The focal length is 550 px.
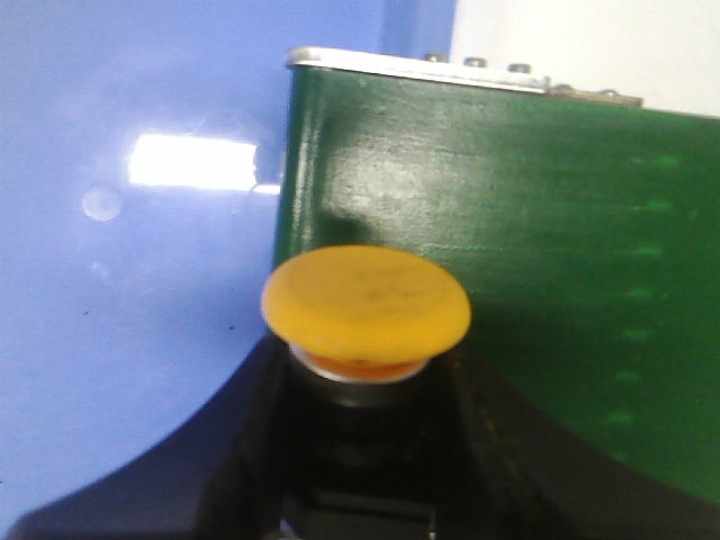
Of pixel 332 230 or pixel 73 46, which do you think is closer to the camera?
pixel 332 230

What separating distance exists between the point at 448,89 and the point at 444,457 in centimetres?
11.1

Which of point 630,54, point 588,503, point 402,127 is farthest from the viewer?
point 630,54

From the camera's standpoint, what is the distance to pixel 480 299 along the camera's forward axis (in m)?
0.18

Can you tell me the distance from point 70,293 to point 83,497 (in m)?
0.19

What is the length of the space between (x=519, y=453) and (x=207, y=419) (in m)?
0.05

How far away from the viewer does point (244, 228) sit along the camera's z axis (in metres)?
0.24

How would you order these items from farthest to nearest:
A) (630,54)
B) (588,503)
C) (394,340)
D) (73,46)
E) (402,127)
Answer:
1. (630,54)
2. (73,46)
3. (402,127)
4. (394,340)
5. (588,503)

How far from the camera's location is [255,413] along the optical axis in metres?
0.09

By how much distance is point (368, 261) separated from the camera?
118mm

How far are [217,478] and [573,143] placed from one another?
152 millimetres

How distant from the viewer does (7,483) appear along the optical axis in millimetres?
244

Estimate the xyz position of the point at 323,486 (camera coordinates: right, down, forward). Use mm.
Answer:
(-7, 47, 107)

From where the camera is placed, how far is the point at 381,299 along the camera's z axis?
105 mm

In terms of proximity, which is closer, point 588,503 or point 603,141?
point 588,503

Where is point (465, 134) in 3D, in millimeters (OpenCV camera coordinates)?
(33, -35, 173)

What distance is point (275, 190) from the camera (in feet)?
0.77

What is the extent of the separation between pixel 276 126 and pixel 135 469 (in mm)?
179

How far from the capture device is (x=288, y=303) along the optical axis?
0.10 m

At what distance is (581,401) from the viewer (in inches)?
7.49

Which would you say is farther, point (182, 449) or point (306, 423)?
point (306, 423)

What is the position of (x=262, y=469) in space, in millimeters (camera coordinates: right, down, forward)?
(-16, 36, 89)

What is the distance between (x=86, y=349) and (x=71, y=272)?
1.32 inches
